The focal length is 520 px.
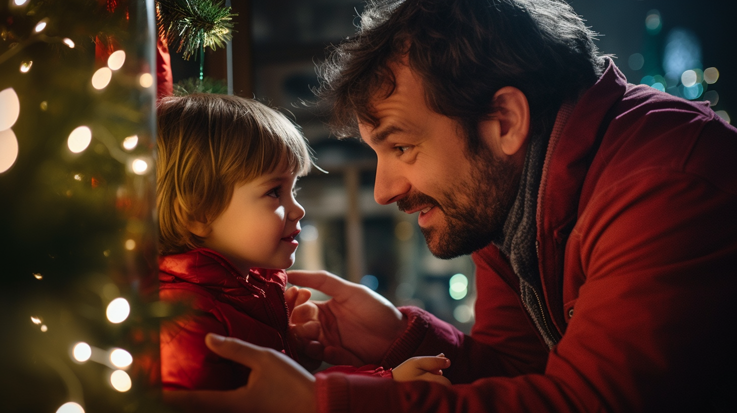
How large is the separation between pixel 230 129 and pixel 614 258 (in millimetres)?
707

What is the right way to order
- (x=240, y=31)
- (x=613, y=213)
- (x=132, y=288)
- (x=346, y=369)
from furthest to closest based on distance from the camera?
(x=240, y=31), (x=346, y=369), (x=613, y=213), (x=132, y=288)

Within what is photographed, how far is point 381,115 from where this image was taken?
3.57 feet

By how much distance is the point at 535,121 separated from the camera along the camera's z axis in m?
1.09

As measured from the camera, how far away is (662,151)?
30.0 inches

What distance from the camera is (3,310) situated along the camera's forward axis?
1.75 ft

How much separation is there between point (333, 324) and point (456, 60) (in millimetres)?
637

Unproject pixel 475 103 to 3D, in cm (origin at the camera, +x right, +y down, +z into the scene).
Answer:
(22, -21, 108)

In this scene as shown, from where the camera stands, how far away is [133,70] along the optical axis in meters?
0.60

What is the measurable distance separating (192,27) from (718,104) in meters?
3.58

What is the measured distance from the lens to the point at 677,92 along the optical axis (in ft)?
11.3

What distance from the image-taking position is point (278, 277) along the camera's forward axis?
3.70 feet

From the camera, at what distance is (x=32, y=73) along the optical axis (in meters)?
0.60

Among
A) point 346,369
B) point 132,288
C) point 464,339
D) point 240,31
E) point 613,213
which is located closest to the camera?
point 132,288

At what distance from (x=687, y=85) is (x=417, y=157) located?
3.13 meters

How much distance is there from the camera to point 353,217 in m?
3.78

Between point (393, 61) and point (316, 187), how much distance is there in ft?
9.35

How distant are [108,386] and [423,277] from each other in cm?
346

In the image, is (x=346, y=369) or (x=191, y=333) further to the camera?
(x=346, y=369)

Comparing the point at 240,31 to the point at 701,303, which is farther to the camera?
the point at 240,31

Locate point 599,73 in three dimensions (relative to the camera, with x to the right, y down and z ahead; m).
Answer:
(0.51, -0.29, 1.14)

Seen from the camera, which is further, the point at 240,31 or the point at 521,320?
the point at 240,31

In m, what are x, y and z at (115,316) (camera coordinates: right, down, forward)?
(-0.28, 0.12, 0.57)
